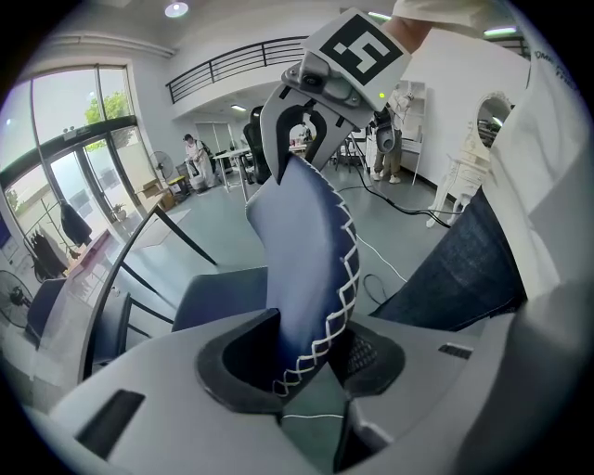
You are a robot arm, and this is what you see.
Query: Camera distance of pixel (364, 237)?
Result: approx. 121.1cm
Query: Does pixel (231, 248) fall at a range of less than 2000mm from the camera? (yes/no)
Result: yes
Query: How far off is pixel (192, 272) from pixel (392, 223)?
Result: approx. 207.6cm
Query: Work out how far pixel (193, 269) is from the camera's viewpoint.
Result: approx. 116.2cm
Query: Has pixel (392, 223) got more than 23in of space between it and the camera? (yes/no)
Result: yes
